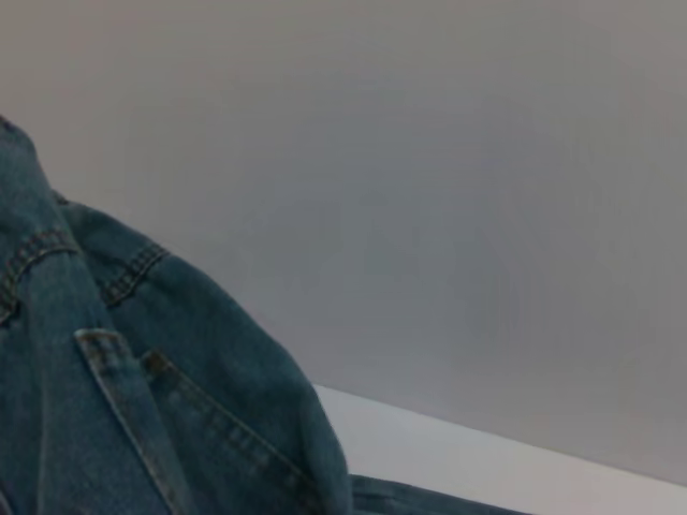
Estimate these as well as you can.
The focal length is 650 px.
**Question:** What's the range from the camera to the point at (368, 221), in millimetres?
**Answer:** Estimated at 393 mm.

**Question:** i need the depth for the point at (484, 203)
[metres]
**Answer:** About 0.361 m from the camera.

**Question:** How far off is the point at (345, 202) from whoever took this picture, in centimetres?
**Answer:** It's roughly 39.3 cm from the lens.

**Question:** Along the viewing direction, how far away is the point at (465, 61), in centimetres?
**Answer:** Roughly 33.7 cm from the viewpoint.

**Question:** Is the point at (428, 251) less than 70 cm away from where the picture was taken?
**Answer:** yes

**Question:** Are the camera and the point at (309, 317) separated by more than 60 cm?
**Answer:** no

